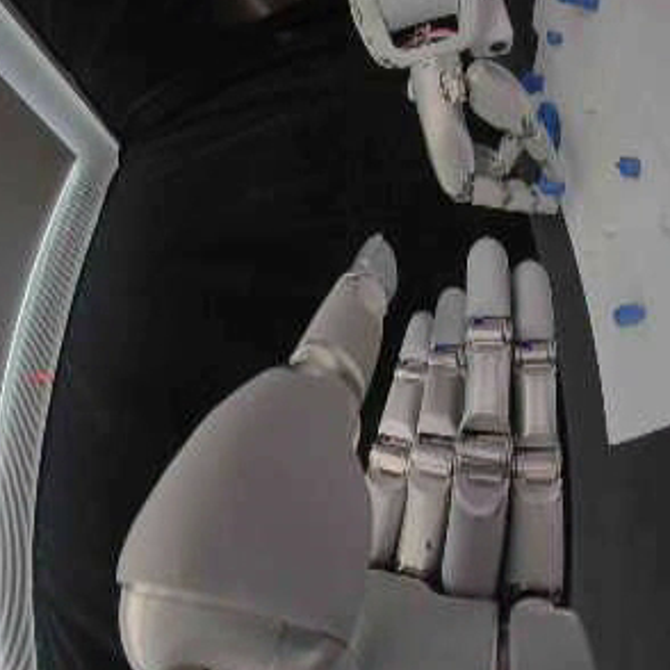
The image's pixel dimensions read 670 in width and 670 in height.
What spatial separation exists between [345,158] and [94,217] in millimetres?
1438

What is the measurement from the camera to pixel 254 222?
0.999 meters

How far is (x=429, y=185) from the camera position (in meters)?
0.857

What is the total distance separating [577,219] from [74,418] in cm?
153.5

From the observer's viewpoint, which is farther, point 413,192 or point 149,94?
point 149,94

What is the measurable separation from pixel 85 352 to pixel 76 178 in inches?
36.80

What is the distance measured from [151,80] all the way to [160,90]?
7.8cm

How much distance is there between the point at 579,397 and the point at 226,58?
1.793 meters

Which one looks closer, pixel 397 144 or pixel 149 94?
pixel 397 144

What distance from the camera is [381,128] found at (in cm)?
99.2

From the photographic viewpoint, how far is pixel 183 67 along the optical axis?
4.472 ft

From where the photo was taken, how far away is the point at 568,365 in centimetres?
30.0

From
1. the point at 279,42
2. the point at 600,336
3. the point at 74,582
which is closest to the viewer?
the point at 600,336

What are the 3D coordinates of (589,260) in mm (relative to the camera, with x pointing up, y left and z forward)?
(72, -266, 262)

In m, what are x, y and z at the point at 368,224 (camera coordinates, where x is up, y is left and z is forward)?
(0.253, -0.093, 0.868)

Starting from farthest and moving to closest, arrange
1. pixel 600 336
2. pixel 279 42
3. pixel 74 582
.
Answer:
pixel 279 42, pixel 74 582, pixel 600 336

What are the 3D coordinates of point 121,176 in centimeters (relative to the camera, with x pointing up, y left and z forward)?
(78.0, 122.6, 150.0)

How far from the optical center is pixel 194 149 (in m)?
1.295

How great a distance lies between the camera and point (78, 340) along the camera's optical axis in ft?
3.655

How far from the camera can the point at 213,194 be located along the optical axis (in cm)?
112.1

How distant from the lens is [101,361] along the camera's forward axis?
1014 mm

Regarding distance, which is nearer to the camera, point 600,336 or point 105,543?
point 600,336

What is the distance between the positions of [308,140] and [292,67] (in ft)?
1.762
